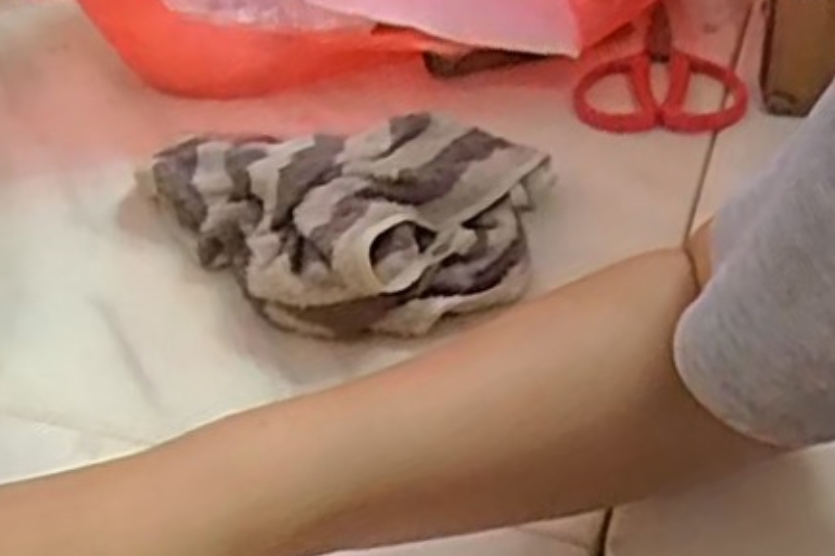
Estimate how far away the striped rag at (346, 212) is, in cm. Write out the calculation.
Endpoints: (155, 202), (549, 157)
Actual size ≈ 20.6 cm
Size in the image = sqrt((549 - 155)^2 + (202 - 157)^2) = 397 px
Focal length ≈ 1130 px
Depth = focal length * actual size / size in the image = 1130 * 20.6 / 397 = 58.6 cm
